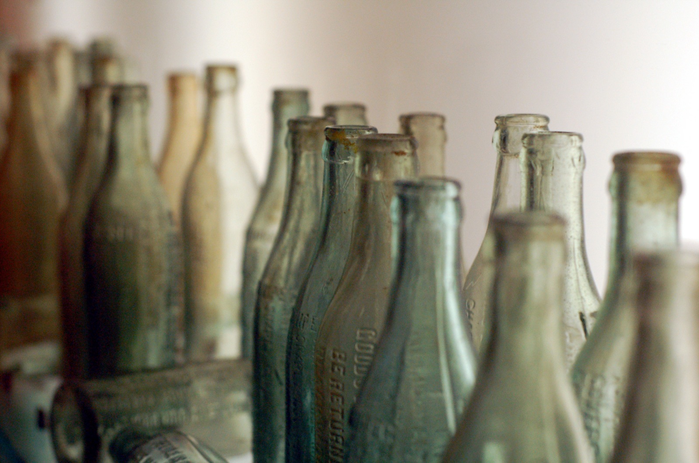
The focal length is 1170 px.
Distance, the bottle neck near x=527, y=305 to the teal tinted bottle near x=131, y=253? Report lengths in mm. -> 446 mm
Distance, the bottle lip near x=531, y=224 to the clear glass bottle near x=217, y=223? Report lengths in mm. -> 474 mm
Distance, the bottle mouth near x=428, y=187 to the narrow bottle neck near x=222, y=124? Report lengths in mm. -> 402 mm
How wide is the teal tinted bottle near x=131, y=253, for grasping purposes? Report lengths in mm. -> 66 mm
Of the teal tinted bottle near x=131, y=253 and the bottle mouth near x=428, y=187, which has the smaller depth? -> the bottle mouth
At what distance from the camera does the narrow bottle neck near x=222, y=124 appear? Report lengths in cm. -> 81.9 cm
